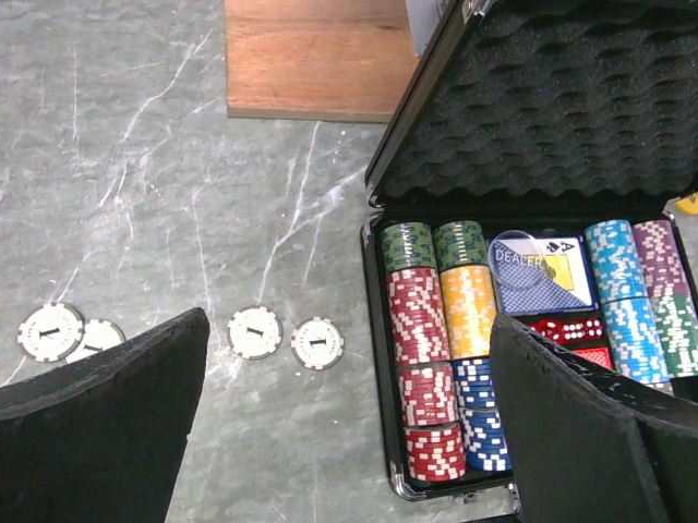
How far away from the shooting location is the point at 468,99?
10.23 inches

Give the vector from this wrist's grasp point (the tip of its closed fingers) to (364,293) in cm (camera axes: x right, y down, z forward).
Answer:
(1.3, 0.7, 22.8)

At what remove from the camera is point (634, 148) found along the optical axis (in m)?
0.336

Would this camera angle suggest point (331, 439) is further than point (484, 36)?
Yes

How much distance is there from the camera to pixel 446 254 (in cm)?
36.0

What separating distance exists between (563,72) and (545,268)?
0.182m

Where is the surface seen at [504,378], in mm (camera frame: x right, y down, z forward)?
(44, 33, 129)

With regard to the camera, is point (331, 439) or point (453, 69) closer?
point (453, 69)

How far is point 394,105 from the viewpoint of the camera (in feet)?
1.380

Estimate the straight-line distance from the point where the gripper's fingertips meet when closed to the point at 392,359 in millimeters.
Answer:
198

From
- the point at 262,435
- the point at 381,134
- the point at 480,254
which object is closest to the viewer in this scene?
the point at 262,435

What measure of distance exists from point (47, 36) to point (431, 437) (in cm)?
42.8

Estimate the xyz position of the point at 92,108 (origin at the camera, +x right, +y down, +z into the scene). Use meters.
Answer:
(-0.201, -0.120, 0.376)

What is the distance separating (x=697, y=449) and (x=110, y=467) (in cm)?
9.7

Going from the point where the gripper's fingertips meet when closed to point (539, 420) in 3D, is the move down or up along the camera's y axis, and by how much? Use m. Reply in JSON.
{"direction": "down", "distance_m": 0.017}

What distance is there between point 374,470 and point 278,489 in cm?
7.0

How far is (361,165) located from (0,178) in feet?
0.890

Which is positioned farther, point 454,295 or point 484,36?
point 454,295

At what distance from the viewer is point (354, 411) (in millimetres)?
351

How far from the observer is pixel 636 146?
0.334 metres

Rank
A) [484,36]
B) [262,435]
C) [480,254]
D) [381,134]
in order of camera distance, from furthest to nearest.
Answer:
[381,134] → [480,254] → [262,435] → [484,36]

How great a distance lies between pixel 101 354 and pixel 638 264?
411 mm

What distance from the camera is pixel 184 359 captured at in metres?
0.127

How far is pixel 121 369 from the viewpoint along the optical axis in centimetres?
9.6

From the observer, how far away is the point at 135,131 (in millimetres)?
378

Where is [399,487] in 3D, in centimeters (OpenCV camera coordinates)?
(3.5, 15.3, 31.4)

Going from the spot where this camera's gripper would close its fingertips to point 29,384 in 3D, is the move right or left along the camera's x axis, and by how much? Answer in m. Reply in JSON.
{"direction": "left", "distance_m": 0.059}
